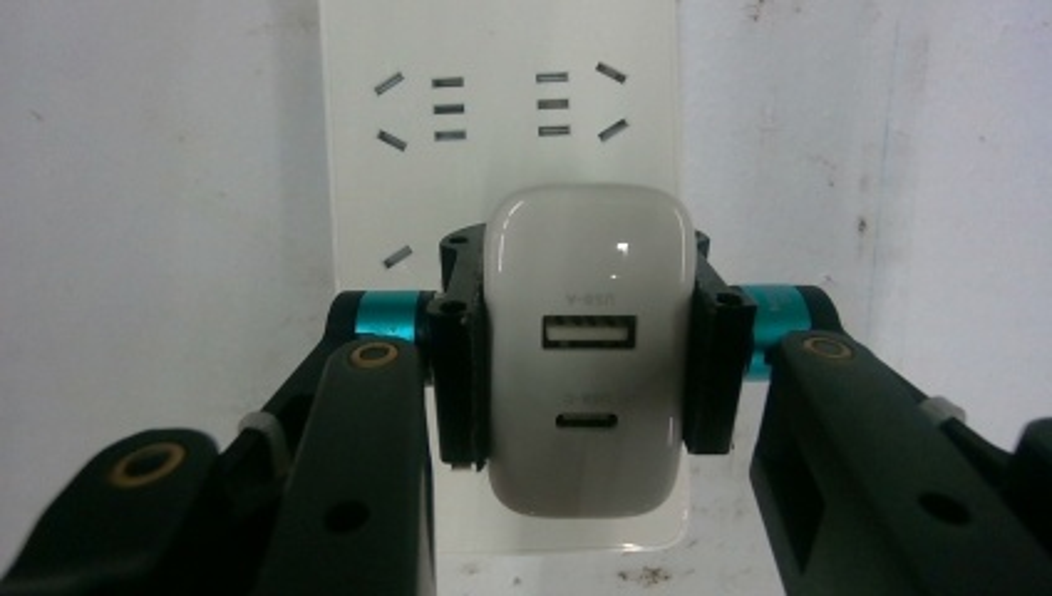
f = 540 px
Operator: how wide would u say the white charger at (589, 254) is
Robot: About 1.3 in.
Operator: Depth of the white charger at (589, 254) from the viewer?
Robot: About 3.4 in.
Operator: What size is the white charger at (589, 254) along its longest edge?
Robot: About 2.3 in.
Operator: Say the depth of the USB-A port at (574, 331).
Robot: About 3.5 in.
